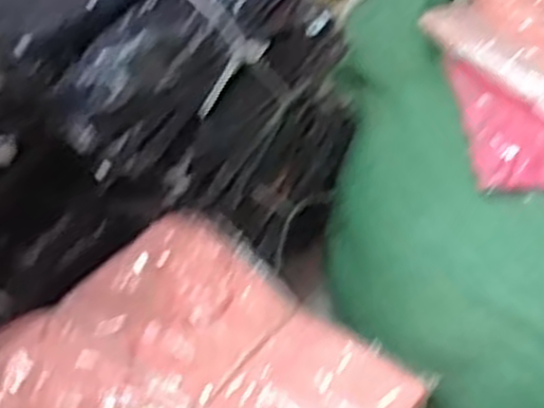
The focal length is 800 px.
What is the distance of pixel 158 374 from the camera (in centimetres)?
64.6

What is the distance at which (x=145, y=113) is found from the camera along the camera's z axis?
0.646m

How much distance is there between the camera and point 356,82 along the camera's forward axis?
899mm

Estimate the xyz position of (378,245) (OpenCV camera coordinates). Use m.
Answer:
(0.104, 0.041, 0.780)

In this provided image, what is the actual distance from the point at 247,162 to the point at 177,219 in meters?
0.078

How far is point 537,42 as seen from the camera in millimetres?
844

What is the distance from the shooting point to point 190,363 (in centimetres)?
65.3

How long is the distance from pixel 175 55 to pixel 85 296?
0.206 meters

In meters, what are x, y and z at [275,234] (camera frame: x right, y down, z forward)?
(0.007, 0.031, 0.841)

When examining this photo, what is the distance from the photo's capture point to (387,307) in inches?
29.63

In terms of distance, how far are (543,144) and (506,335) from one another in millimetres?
206

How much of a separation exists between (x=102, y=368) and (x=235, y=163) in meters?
0.200

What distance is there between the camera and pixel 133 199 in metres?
0.817

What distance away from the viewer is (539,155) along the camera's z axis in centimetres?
76.5

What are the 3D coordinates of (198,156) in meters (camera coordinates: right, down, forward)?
(-0.054, -0.037, 0.692)

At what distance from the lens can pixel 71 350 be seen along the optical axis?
0.657m
